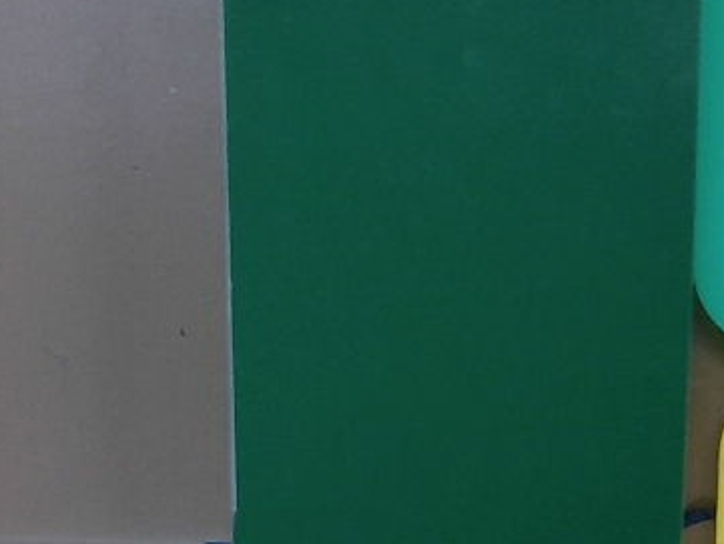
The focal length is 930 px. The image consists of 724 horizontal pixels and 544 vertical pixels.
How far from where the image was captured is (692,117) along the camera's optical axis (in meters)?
0.292

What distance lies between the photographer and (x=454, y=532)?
306 mm

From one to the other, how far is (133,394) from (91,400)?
17mm

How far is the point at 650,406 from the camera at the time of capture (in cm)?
30.2

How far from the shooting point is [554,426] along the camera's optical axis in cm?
30.2

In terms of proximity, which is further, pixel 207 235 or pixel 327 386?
pixel 207 235

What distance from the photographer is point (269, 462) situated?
30.2 centimetres

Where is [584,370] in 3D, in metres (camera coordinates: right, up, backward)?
(0.071, -0.032, -0.301)

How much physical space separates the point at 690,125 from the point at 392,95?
0.093 m

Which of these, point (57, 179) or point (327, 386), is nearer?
point (327, 386)

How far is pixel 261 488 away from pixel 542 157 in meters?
0.139

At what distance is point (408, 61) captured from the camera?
0.949 ft

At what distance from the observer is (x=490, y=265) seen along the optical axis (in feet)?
0.973

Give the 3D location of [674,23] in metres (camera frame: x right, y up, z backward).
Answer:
(0.095, 0.076, -0.289)

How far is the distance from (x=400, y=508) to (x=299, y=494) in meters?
0.033

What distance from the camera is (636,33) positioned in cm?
28.9

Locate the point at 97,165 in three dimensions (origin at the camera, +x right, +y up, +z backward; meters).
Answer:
(-0.104, 0.042, -0.364)

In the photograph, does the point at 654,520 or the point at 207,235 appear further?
the point at 207,235

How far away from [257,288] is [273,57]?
7.2 cm

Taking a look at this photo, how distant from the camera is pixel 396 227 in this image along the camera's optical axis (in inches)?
11.61

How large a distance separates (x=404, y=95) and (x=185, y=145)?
0.110m
